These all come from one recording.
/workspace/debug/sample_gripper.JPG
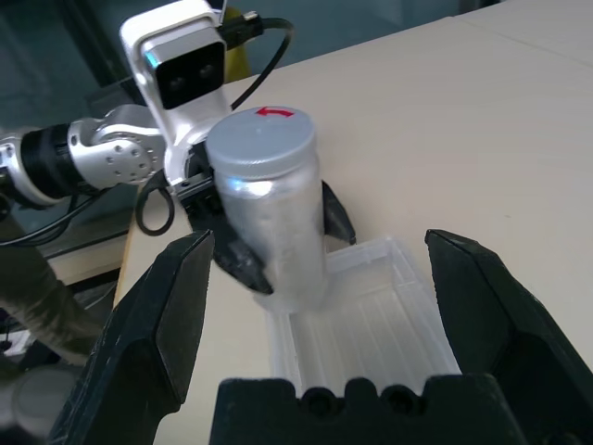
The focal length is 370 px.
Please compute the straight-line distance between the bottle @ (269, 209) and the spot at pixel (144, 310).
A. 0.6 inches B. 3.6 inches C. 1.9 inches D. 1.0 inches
B
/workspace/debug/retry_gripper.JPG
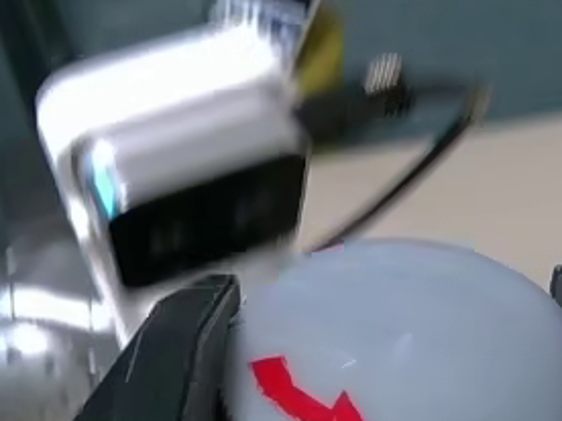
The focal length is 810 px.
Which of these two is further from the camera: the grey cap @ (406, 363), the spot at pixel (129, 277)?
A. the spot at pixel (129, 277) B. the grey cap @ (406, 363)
A
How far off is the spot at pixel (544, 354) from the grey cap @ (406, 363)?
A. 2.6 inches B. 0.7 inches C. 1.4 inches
B
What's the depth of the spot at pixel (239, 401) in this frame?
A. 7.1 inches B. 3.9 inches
B
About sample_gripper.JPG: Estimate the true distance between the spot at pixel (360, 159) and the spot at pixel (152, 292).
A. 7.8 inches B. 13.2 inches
B
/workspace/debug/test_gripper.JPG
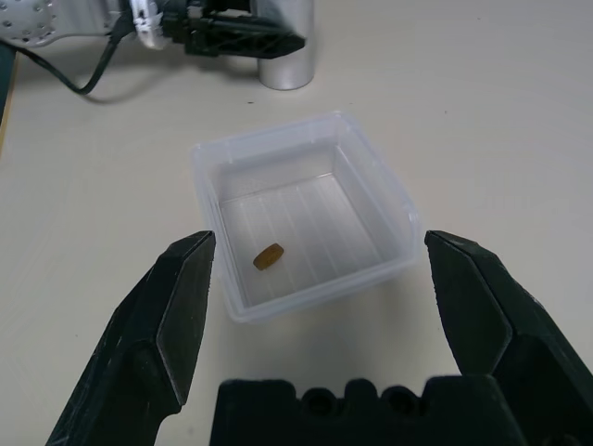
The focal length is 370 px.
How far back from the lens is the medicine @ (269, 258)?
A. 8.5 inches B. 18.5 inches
A
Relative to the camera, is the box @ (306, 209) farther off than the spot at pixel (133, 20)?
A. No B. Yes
A
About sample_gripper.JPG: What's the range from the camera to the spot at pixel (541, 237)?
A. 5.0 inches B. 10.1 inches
B
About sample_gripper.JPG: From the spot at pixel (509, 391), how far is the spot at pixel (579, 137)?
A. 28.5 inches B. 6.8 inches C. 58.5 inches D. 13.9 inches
D
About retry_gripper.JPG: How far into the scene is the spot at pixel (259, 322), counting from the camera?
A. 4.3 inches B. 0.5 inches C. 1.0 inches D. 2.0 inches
A
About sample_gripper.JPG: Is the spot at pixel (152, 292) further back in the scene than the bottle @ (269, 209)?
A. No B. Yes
A
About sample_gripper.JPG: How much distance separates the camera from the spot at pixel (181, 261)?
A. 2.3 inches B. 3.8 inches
B
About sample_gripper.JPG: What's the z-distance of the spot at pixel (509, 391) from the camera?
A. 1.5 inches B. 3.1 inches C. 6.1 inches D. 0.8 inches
B
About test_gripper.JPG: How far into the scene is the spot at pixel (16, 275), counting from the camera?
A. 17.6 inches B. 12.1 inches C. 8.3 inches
C
